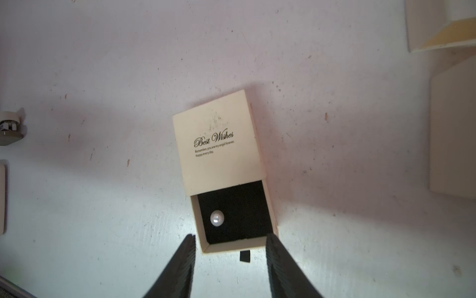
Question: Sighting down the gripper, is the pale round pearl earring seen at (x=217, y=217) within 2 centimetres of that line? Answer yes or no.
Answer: no

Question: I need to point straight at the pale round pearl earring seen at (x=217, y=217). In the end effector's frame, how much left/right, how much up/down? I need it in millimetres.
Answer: Go 14 millimetres left and 40 millimetres down.

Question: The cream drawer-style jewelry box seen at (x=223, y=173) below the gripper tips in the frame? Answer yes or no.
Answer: No.

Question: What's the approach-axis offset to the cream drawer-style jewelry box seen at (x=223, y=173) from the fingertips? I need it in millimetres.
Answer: 69 millimetres from the fingertips.

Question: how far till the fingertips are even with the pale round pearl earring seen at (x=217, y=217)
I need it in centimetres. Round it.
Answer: Approximately 5 centimetres.

